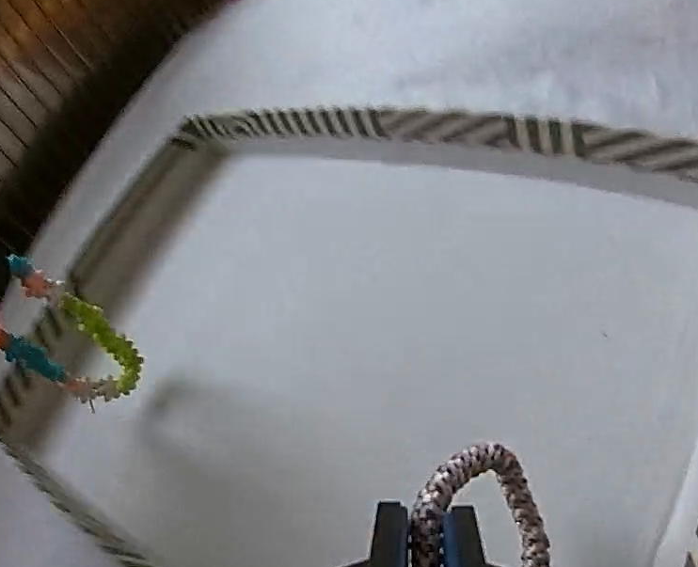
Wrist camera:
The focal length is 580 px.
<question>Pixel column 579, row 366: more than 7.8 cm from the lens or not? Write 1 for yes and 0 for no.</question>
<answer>1</answer>
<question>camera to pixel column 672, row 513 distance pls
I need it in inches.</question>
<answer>5.9 in</answer>
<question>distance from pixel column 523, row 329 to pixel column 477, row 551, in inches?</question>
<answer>5.1 in</answer>
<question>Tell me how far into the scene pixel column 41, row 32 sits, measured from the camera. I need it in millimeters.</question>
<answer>495 mm</answer>
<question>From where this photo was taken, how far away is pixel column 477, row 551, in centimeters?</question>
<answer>9.4 cm</answer>
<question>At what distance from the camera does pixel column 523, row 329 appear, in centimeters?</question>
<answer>21.1 cm</answer>
